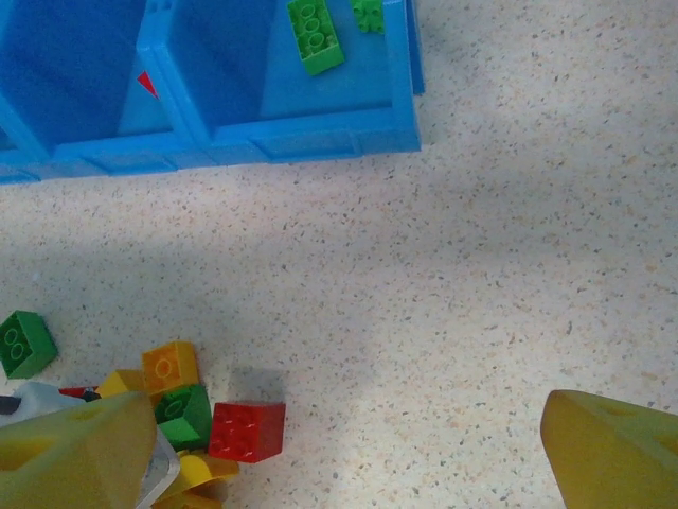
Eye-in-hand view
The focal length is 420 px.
Projected onto the approach axis, the distance from the fingertips to the green brick @ column 27, row 345 comes to 0.201 m.
To line the gripper up with the green brick @ column 27, row 345, it needs to move 0.260 m to the left.
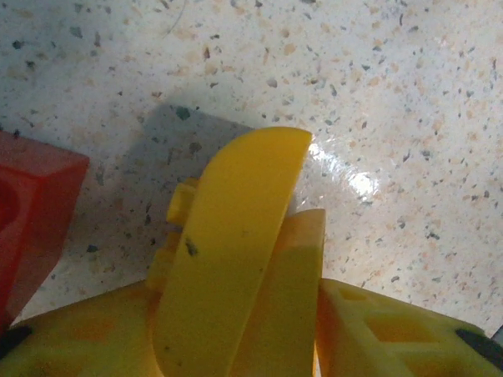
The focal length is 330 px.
To line the gripper up with the red lego @ column 25, row 181, it needs to move 0.038 m to the left.
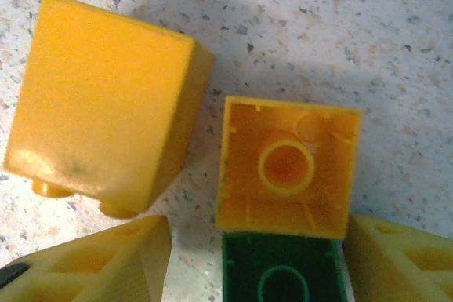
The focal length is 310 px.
To line the gripper up with the green brick @ column 306, row 258, it needs to move 0.014 m to the right.
